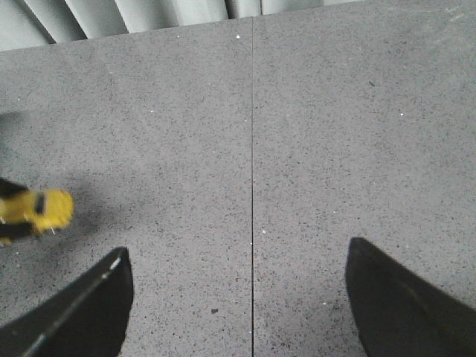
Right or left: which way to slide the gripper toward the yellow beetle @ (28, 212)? Left
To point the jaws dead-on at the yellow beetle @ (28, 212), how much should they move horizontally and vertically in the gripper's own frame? 21.9 cm to the left / 10.4 cm down
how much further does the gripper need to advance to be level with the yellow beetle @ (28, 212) Roughly 24.3 cm
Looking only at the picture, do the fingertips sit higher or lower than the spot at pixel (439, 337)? Higher
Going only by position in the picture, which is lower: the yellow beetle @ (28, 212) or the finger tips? The finger tips
